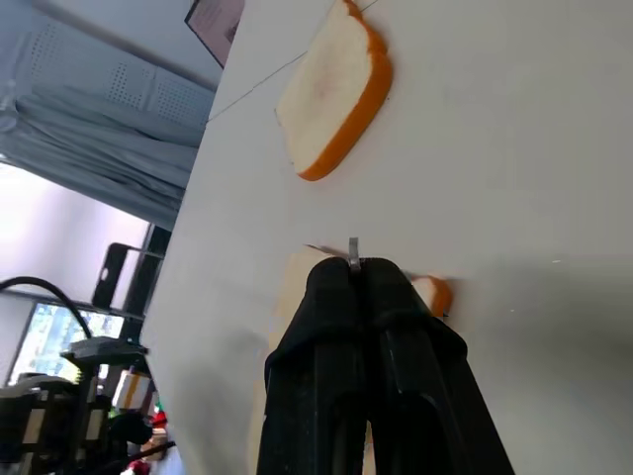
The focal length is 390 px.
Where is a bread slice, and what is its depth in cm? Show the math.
Pixel: (337, 89)
Edge pixels: (294, 167), (371, 29)
Span in the image = sqrt((371 - 294)^2 + (167 - 29)^2) = 158 px
Real span ≈ 10.5 cm
Depth = focal length * real span / span in the image = 390 * 10.5 / 158 = 25.9 cm
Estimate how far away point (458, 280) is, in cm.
15.8
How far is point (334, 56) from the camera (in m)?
0.28
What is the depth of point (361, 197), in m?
0.23
